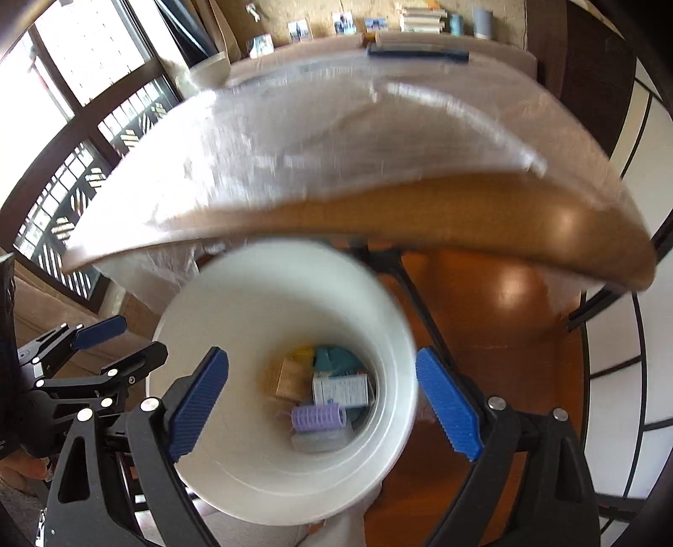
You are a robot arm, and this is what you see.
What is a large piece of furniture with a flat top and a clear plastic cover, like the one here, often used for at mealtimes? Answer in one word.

Dining

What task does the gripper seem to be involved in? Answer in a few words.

Handling items in a container

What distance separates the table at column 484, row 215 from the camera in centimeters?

10.6 cm.

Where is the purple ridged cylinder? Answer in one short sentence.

The purple ridged cylinder is inside the round white container.

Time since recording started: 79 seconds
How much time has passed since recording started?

79 seconds

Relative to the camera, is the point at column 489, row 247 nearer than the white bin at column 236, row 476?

Yes.

